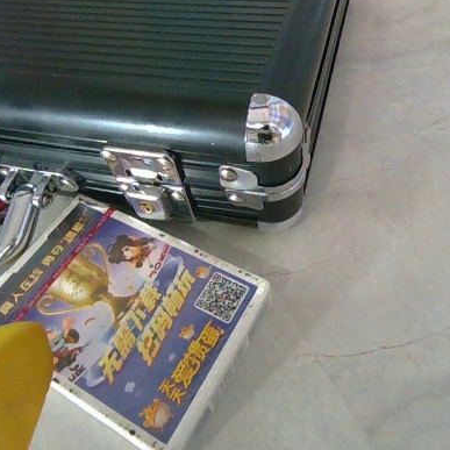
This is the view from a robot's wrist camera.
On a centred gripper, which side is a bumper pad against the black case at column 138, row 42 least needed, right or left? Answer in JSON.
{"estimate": "right"}
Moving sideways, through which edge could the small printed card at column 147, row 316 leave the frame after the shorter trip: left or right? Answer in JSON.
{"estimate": "left"}
